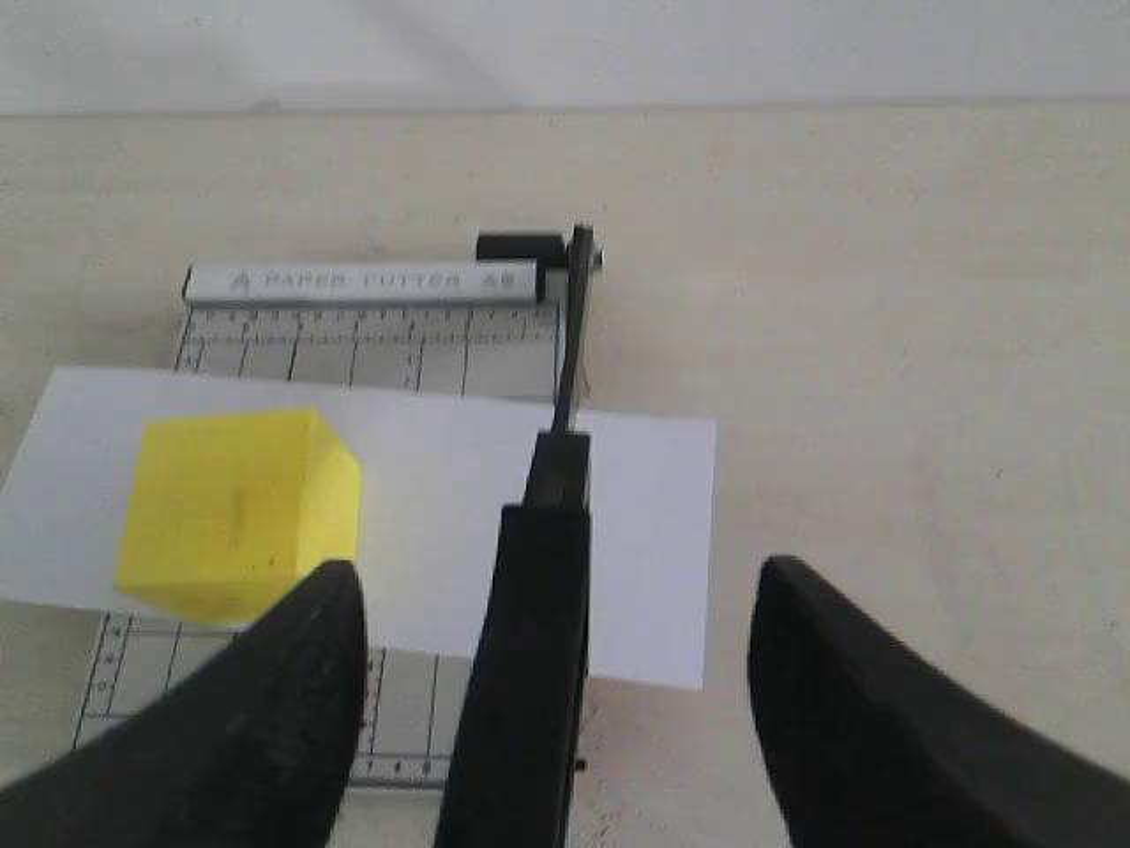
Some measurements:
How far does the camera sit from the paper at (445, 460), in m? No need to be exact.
approximately 0.36 meters
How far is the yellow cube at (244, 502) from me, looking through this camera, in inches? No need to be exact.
approximately 11 inches
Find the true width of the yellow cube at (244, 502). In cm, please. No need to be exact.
approximately 8 centimeters
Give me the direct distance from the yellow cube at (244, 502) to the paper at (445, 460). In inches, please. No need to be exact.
approximately 3 inches
